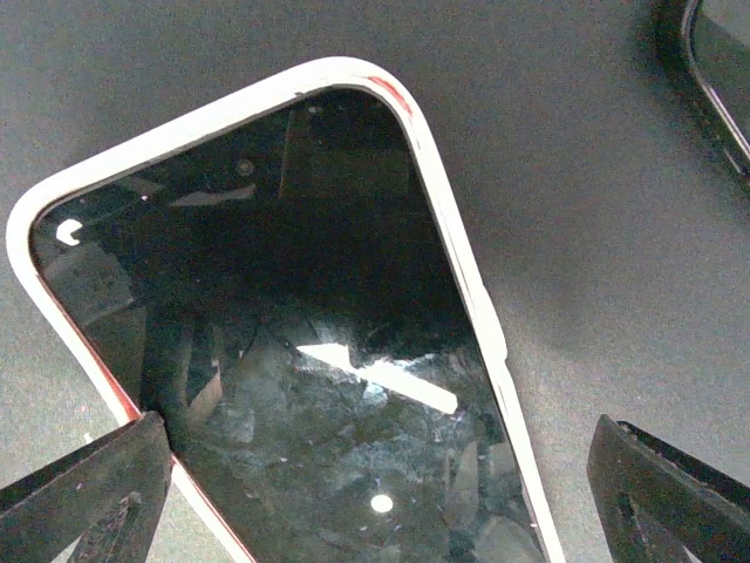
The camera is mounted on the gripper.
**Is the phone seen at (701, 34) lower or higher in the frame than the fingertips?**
higher

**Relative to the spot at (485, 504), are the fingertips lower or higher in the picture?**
higher

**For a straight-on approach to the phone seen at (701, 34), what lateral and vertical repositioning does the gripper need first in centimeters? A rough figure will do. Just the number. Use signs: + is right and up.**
(6, 8)

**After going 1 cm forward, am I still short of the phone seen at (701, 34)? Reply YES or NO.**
YES

